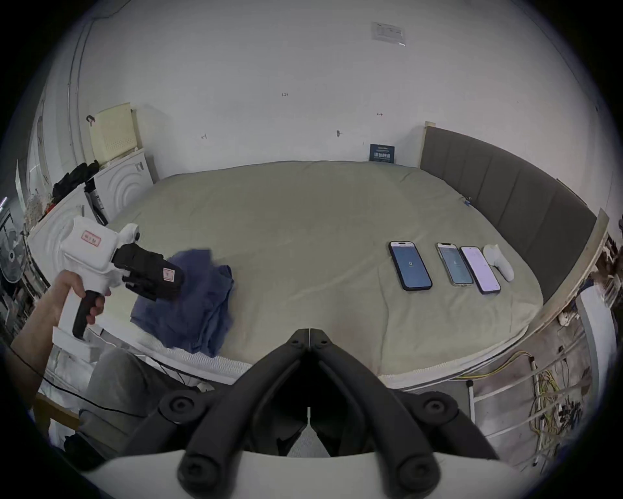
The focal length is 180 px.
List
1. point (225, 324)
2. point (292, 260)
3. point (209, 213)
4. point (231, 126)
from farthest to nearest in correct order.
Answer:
point (231, 126), point (209, 213), point (292, 260), point (225, 324)

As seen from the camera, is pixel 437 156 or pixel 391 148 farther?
pixel 391 148

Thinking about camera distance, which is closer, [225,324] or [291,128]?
[225,324]

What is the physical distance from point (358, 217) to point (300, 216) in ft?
0.572

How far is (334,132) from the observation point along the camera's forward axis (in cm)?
104.4

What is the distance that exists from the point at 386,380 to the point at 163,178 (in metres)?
1.953

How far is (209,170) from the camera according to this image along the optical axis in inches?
45.13

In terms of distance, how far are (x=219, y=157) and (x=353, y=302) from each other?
1.384 metres

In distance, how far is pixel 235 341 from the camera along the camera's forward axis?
0.268 metres

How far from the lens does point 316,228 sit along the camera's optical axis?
50.0 centimetres

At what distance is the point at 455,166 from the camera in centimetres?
65.5

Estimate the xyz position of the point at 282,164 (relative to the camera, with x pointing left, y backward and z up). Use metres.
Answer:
(0.182, -1.071, 0.538)

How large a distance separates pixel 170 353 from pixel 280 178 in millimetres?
815

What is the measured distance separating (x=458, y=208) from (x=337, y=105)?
0.933 metres

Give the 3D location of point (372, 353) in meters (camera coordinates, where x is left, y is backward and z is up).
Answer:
(-0.097, -0.254, -0.165)

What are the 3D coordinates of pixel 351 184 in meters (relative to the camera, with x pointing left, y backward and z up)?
(-0.170, -0.749, 0.283)

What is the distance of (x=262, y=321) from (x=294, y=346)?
0.778 feet

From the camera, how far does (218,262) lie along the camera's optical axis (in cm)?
40.6

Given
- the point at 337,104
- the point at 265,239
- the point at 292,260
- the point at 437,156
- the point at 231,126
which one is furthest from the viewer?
the point at 231,126

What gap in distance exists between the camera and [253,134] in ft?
3.489

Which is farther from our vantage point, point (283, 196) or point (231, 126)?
point (231, 126)

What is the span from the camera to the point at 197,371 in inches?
9.68

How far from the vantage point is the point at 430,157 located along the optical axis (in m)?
0.883
